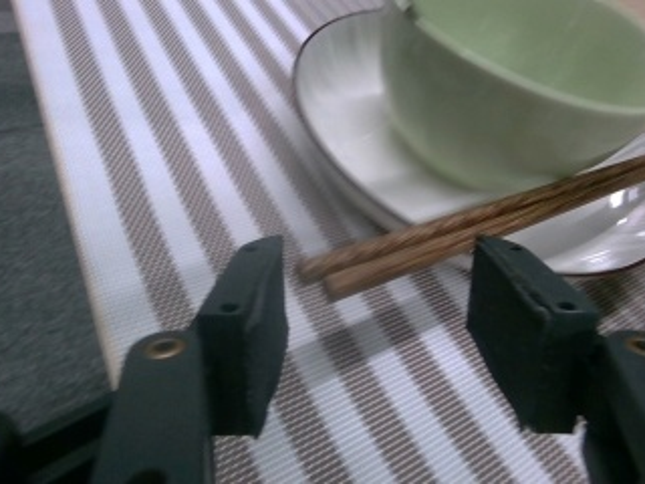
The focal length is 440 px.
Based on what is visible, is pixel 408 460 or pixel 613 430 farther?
pixel 408 460

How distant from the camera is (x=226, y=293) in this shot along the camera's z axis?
7.9 cm

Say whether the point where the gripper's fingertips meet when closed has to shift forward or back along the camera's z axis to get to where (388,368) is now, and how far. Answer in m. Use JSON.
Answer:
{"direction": "forward", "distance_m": 0.034}

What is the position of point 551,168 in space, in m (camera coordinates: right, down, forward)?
(0.086, -0.028, 0.160)

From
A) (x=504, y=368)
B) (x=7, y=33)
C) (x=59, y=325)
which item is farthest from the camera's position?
(x=7, y=33)

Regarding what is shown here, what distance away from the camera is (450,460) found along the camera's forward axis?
13.3cm

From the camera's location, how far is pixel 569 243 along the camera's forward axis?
0.189 m

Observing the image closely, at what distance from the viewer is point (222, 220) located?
0.566 ft

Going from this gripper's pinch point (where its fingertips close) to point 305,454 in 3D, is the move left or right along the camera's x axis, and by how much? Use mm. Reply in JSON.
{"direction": "left", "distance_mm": 18}

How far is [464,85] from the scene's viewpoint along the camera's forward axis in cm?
14.1

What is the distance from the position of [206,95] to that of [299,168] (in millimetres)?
64

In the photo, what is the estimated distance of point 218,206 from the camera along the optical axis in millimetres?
176

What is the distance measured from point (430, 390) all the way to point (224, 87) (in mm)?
173

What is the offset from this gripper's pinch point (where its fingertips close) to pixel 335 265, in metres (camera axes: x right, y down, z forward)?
(-0.010, -0.001, 0.008)

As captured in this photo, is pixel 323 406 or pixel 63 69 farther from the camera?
pixel 63 69

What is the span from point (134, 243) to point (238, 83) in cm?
11.1

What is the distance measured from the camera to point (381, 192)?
7.83 inches

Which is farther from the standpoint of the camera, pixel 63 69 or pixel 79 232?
pixel 63 69

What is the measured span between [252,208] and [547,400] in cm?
13.2

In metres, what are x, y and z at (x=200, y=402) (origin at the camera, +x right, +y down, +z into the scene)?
(-0.016, 0.021, 0.058)

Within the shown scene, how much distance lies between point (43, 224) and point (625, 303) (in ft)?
3.402

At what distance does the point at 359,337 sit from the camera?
0.153 meters

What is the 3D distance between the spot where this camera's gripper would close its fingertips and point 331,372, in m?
0.047

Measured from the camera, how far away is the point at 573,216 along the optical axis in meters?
0.204

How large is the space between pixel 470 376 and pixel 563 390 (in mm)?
83

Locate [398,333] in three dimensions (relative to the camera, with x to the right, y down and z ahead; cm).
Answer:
(2.7, 3.3, 15.6)

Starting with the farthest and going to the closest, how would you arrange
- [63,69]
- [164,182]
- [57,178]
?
[57,178]
[63,69]
[164,182]
